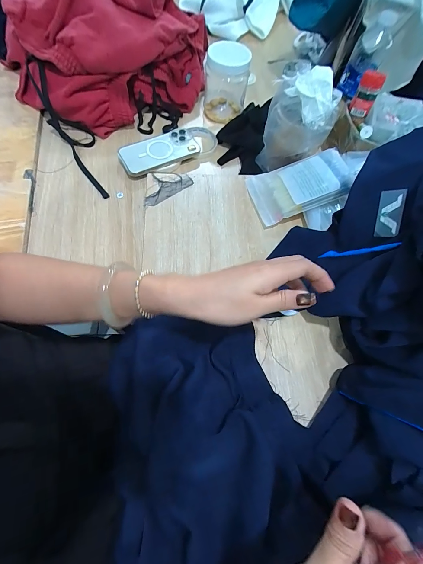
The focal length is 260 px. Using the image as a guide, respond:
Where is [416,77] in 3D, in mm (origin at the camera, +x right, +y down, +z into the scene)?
(463, -463, 592)

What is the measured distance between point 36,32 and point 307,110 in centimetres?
54.2

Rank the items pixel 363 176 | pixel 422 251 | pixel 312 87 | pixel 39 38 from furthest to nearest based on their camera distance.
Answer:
pixel 39 38 → pixel 312 87 → pixel 363 176 → pixel 422 251

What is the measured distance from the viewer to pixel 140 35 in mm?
522

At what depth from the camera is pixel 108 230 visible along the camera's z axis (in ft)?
1.559

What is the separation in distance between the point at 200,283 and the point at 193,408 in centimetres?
15.3

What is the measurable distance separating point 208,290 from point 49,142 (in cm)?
56.7

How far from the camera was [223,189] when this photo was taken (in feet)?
1.624

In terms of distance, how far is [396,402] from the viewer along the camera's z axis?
0.941ft

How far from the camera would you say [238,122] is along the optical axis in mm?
607

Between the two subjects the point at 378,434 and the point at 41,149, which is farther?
the point at 41,149

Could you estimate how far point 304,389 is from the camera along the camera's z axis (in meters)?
0.366

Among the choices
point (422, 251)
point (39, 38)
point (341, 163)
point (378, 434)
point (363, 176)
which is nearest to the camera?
point (422, 251)

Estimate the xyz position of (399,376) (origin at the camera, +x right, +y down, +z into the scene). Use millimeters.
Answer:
(208, 105, 291)

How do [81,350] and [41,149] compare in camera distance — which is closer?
[81,350]

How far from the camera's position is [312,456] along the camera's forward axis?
0.999 feet

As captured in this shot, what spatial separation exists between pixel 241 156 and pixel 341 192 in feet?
0.788

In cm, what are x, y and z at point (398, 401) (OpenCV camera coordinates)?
(20.4, 13.0, 28.6)

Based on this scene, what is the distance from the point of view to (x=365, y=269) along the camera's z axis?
33.3 cm

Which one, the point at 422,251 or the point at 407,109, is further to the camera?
the point at 407,109

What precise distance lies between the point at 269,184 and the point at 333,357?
1.032 feet

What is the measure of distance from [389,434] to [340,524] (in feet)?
0.497

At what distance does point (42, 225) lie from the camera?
48.8 cm
